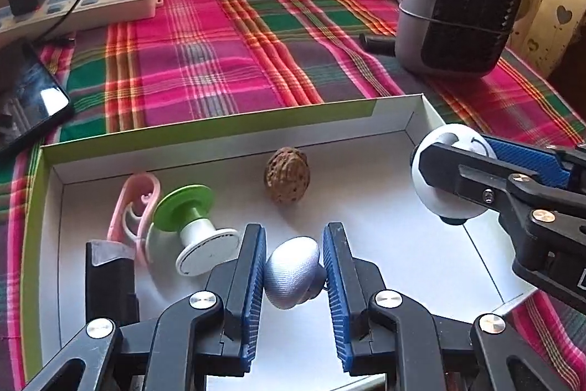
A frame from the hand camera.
> how wide would u say the walnut is
roughly 24 millimetres
> depth of the walnut
roughly 173 millimetres
> Depth to the pink clip, please.
roughly 165 millimetres
